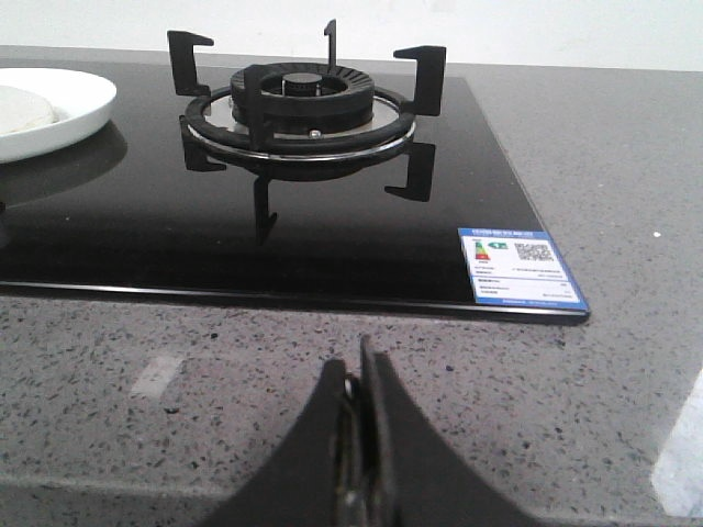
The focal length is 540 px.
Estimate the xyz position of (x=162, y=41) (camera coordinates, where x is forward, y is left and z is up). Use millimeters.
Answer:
(676, 231, 260)

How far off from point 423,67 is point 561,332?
23.7 cm

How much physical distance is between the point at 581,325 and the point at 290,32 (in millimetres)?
555

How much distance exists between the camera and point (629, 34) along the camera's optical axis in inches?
25.45

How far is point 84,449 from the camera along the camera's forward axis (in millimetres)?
167

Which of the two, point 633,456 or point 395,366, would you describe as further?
point 395,366

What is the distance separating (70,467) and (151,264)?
0.105 meters

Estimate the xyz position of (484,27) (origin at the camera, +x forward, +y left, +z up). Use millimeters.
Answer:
(650, -163, 266)

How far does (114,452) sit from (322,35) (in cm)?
59.6

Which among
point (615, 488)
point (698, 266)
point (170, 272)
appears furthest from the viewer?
point (698, 266)

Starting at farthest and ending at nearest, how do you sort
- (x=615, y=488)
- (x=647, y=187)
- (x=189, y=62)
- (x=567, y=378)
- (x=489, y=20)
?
(x=489, y=20) → (x=189, y=62) → (x=647, y=187) → (x=567, y=378) → (x=615, y=488)

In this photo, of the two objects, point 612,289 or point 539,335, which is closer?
point 539,335

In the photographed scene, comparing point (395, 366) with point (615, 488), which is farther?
point (395, 366)

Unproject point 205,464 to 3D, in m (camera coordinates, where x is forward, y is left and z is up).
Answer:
(0.164, 0.043, -0.065)

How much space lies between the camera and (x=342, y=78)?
43.0cm

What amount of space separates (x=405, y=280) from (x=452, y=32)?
0.507 m

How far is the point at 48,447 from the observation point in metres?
0.168

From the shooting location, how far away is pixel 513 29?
649 millimetres

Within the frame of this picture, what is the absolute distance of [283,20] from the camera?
2.156ft

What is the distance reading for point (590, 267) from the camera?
267 mm

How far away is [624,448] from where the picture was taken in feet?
0.571

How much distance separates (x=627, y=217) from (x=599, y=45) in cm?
43.1

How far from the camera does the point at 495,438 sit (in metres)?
0.176
